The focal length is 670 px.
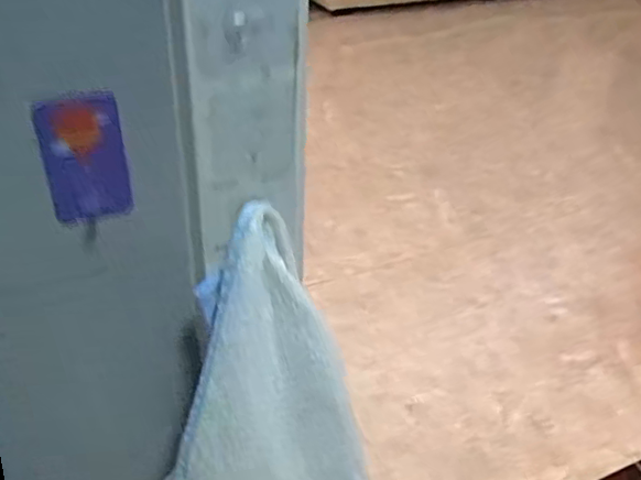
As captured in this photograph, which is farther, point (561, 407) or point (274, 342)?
point (561, 407)

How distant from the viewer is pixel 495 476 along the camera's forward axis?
1.330 metres

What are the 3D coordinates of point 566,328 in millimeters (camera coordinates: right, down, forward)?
(624, 225, 1709)

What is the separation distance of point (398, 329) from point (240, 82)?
138.0 centimetres

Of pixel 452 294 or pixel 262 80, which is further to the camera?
pixel 452 294

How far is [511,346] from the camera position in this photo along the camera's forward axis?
1.658 metres

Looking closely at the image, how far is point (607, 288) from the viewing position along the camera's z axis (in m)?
1.856

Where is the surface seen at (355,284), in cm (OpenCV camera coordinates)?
(9.3, 12.0, 180.8)

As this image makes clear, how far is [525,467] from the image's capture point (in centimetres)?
134.7

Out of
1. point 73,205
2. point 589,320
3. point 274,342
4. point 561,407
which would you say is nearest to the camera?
point 73,205

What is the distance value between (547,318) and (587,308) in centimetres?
13.0

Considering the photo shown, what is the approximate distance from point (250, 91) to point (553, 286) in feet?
5.414

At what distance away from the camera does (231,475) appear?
0.421 meters

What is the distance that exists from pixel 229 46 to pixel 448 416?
127.1cm

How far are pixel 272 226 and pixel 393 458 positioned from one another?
42.77 inches

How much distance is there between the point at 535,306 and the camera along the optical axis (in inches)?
69.85

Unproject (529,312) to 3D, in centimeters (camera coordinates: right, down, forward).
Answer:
(54.4, 18.8, 175.7)

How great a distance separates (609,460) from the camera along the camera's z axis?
1.361m

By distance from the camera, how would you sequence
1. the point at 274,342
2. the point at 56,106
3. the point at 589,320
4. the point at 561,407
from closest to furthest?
the point at 56,106, the point at 274,342, the point at 561,407, the point at 589,320

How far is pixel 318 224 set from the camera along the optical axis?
2043 mm

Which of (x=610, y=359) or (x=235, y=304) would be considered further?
(x=610, y=359)

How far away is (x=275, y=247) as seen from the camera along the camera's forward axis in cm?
38.7
